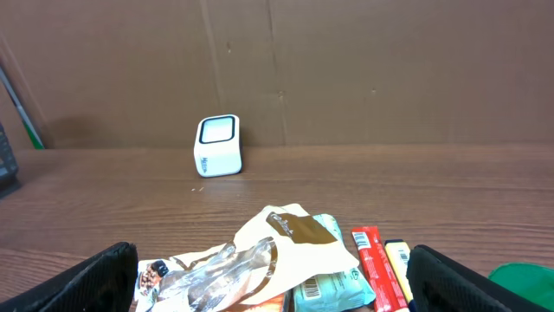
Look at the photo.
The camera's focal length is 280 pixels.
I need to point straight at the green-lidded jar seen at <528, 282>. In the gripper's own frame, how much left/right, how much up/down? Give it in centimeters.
Right: 16.7 centimeters / down: 8.1 centimeters
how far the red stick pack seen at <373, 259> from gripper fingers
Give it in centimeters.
25.7 centimeters
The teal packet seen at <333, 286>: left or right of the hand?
Right
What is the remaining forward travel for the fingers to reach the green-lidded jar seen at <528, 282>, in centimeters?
6.2 centimeters
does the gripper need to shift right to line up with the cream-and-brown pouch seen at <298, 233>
Yes
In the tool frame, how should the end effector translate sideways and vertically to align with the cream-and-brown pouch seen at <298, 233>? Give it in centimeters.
Right: 2.4 centimeters / down: 12.8 centimeters
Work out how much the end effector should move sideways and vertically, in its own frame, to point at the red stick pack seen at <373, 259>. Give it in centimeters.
Right: 10.9 centimeters / down: 16.4 centimeters
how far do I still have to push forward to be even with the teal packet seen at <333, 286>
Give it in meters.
0.119 meters
